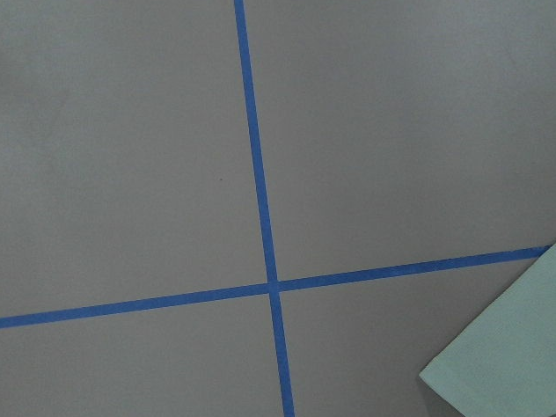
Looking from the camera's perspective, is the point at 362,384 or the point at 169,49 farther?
the point at 169,49

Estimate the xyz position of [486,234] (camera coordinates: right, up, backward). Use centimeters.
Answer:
(20.4, -2.5, -39.9)

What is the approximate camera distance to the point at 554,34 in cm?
43.1

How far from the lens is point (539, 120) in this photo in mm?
417

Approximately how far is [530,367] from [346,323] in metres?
0.17

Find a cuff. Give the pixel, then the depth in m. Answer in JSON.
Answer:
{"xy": [506, 362], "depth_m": 0.378}

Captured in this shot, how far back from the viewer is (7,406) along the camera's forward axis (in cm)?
38.3

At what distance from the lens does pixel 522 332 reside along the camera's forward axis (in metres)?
0.38

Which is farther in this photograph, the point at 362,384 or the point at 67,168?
the point at 67,168

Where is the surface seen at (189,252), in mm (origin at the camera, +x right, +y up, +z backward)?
(-87, -44, -401)

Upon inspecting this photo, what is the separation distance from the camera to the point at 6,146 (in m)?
0.42

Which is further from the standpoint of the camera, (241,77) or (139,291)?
(241,77)

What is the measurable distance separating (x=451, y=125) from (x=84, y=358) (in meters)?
0.43

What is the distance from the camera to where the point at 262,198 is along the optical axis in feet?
1.34

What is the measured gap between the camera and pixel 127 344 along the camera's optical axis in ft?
1.28

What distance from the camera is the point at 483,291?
1.284 feet

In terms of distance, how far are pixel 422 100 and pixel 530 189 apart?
0.14 meters

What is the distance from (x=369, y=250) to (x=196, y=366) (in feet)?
0.65
